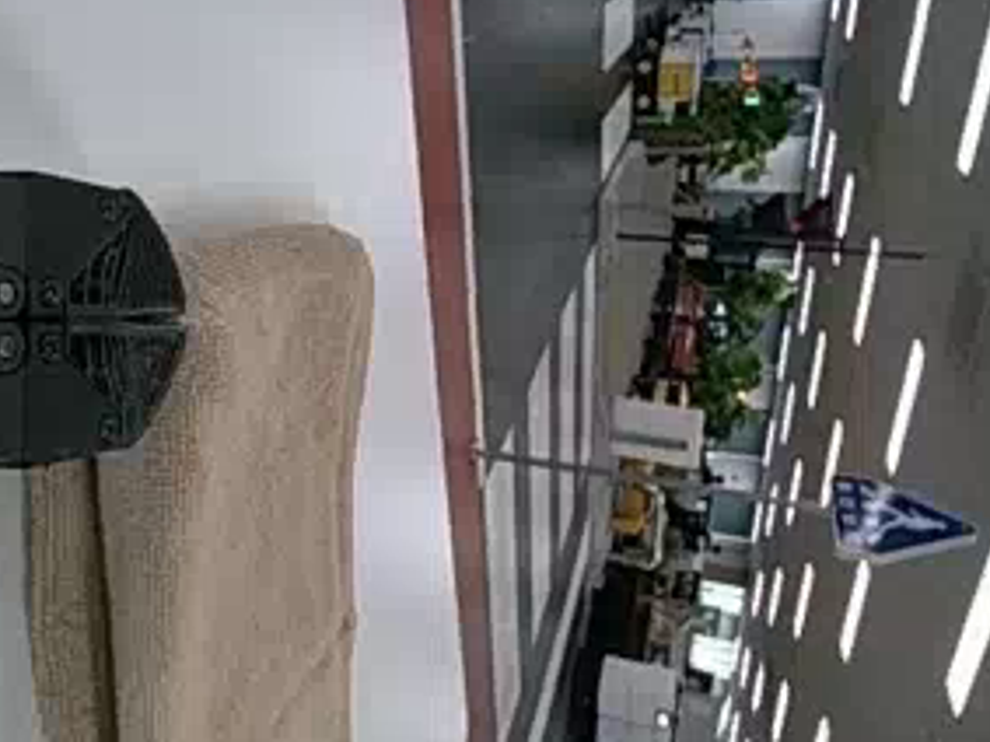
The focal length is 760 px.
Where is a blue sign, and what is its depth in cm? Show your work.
Pixel: (893, 526)
Edges: (834, 519), (960, 519)
Span in the image = 960 − 834 = 126 px
Real span ≈ 45.9 cm
Distance from the camera = focal length × real span ÷ span in the image = 760 × 45.9 ÷ 126 = 276.9 cm
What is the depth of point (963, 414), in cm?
516.1
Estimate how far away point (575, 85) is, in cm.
533.1
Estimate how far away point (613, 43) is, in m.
6.943
